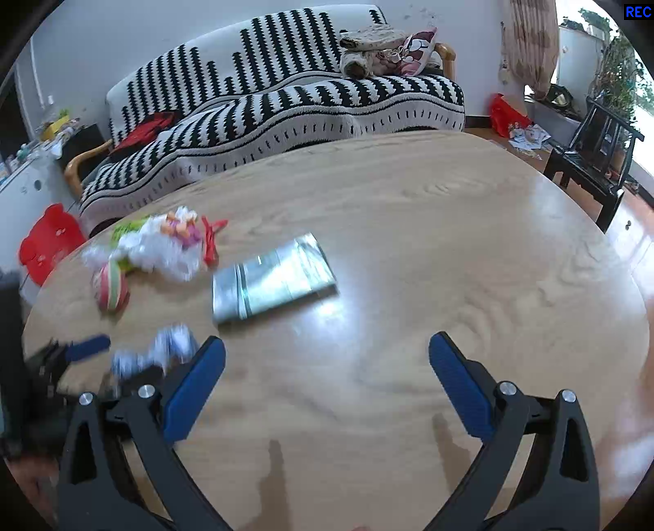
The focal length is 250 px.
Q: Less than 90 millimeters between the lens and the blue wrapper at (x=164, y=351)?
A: no
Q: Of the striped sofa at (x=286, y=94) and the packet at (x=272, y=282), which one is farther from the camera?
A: striped sofa
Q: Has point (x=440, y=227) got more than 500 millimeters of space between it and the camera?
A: no
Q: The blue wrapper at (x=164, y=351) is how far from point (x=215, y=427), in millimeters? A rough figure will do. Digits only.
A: 70
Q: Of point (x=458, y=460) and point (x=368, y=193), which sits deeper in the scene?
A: point (x=368, y=193)
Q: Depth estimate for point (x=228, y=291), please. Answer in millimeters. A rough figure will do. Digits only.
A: 202
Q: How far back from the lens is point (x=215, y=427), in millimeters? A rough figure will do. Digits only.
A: 138
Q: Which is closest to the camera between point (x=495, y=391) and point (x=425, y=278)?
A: point (x=495, y=391)
